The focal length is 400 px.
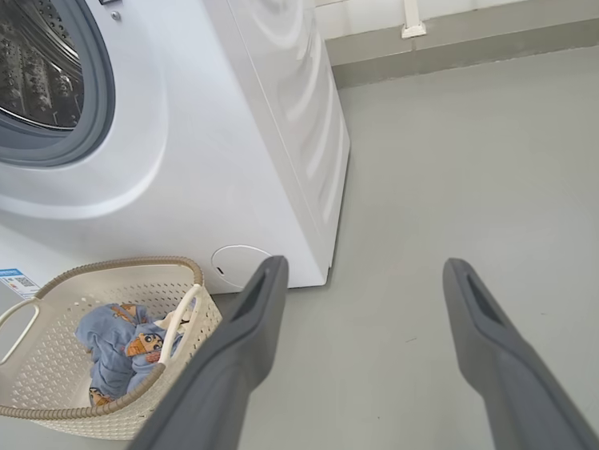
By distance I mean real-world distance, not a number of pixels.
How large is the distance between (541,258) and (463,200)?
0.17m

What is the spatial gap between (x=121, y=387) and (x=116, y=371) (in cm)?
2.6

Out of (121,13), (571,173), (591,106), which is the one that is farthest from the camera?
(591,106)

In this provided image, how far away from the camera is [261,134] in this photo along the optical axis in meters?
0.43

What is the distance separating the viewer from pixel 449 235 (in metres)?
0.62

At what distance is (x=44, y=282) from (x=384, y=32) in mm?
1065

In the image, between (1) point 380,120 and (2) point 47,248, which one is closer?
(2) point 47,248

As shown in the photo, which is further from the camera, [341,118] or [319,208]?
[341,118]

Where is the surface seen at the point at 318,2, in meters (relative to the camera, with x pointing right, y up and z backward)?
(0.053, 0.630, -1.087)

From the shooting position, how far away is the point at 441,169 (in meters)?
0.74

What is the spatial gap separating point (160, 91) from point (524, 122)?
2.296 feet

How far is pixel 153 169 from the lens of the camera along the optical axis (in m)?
0.50

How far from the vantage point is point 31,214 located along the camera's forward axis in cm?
59.4

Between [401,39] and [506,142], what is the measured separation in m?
0.53

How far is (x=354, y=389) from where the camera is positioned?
0.49 meters

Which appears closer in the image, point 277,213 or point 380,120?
point 277,213

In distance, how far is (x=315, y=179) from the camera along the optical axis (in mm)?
599

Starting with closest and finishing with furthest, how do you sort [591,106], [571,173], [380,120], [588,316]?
[588,316]
[571,173]
[591,106]
[380,120]

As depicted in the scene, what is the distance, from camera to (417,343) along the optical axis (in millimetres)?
505

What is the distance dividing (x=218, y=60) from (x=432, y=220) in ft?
1.42

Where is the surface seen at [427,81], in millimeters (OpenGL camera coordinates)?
(348, 391, -1026)

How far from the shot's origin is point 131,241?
0.60 m

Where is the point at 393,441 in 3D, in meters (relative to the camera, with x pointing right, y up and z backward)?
(0.103, -0.239, -0.435)
